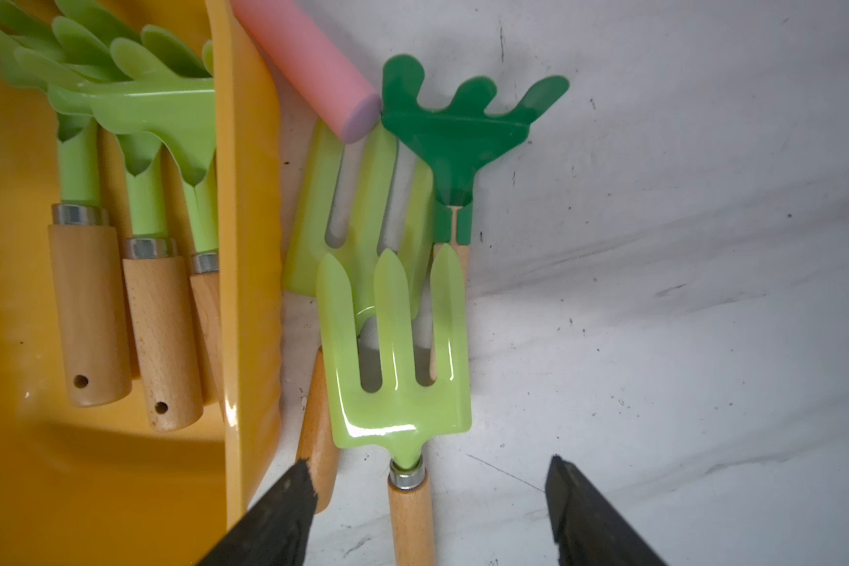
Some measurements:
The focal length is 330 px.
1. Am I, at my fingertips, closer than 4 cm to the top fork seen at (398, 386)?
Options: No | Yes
No
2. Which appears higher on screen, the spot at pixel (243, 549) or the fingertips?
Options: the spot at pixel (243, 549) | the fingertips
the fingertips
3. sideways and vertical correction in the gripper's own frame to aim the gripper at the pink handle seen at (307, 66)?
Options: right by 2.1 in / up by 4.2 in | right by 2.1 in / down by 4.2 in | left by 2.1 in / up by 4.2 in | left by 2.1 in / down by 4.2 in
left by 2.1 in / up by 4.2 in
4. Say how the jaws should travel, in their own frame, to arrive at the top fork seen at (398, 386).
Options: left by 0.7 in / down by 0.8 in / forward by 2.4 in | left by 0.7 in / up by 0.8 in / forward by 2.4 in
left by 0.7 in / down by 0.8 in / forward by 2.4 in
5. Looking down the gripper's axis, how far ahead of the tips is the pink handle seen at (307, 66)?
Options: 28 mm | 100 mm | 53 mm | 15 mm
100 mm
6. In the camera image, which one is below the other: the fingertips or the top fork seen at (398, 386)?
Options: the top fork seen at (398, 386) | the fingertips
the fingertips
